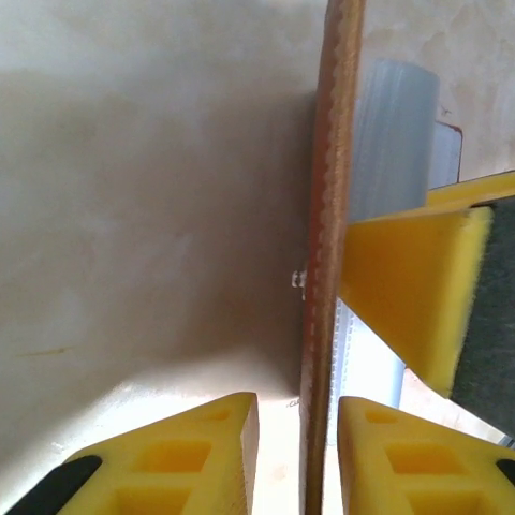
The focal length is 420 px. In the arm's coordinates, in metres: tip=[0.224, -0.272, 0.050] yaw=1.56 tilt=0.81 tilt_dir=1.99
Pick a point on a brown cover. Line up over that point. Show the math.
Brown cover: at (337, 86)
Spot straight below the gripper: (209, 366)
Error right in the picture ≈ -0.003 m
Error up in the picture ≈ 0.067 m
Picture right, in the arm's axes = (cos(yaw), sin(yaw)) = (cos(1.56), sin(1.56)) = (0.011, 1.000)
Picture up, in the arm's axes = (-sin(yaw), cos(yaw)) = (-1.000, 0.011)
Move = error right × picture right + error up × picture up = -0.003 × (0.011, 1.000) + 0.067 × (-1.000, 0.011) = (-0.067, -0.002) m
Target = tip + move = (0.224, -0.272) + (-0.067, -0.002) = (0.157, -0.274) m
Distance to move = √((-0.067)² + (-0.002)²) = 0.067 m
Lined up before the move (within 0.02 m)? 0.067 ≥ 0.02, so no
